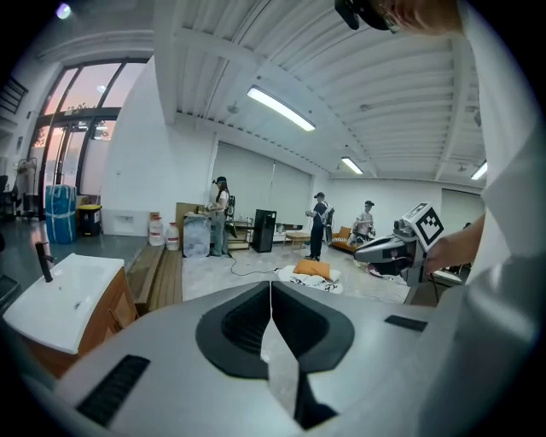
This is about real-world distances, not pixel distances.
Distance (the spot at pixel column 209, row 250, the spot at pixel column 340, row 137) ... 3.80 metres
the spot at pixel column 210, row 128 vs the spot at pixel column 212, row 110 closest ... the spot at pixel column 212, row 110
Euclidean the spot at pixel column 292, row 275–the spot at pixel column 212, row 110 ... 3.37 metres
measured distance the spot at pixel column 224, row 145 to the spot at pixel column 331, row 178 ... 4.23 metres
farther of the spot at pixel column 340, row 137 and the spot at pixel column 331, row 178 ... the spot at pixel column 331, row 178
